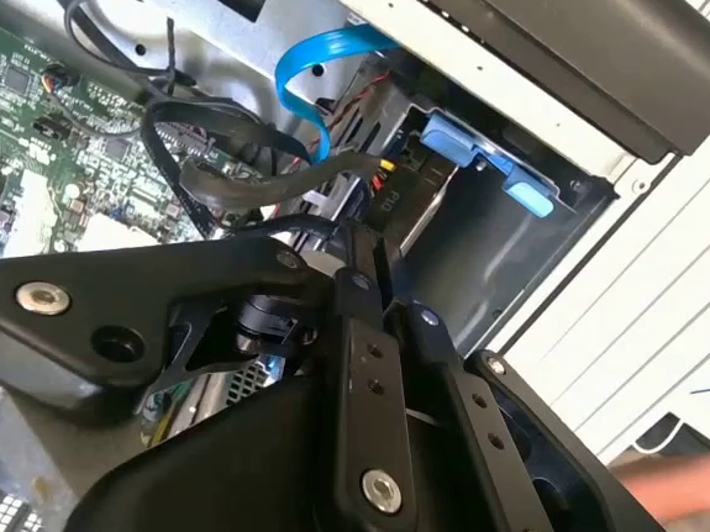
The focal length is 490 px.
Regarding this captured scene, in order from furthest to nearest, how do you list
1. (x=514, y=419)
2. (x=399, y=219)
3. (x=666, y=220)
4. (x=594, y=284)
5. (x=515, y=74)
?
1. (x=594, y=284)
2. (x=666, y=220)
3. (x=399, y=219)
4. (x=515, y=74)
5. (x=514, y=419)

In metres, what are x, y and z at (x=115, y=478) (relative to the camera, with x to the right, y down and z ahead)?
(-0.029, 0.026, 0.058)

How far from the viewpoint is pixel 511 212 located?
0.209m

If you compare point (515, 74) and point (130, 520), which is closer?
point (130, 520)

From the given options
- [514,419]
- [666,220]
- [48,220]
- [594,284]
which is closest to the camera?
[514,419]

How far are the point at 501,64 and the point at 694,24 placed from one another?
5.5cm

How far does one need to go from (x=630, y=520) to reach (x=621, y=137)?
0.102 m

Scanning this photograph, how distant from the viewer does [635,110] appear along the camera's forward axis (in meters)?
0.135

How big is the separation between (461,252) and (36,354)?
19.2 cm

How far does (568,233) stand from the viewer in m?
0.164

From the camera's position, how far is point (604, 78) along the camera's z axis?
13.2 centimetres

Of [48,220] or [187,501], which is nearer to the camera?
[187,501]

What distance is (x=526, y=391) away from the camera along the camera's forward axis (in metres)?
0.113

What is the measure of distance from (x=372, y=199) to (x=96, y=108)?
0.198 m

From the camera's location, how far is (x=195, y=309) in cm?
9.1

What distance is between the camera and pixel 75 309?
0.071 meters

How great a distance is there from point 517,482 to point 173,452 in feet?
0.173

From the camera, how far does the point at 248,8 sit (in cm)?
18.4

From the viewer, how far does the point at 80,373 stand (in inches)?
2.49

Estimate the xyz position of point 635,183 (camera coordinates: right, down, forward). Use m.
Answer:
(0.083, -0.025, 0.146)

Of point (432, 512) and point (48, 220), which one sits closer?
point (432, 512)

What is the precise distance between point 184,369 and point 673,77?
0.476 feet

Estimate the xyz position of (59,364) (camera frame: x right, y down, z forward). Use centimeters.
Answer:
(-3.9, 1.3, 6.3)
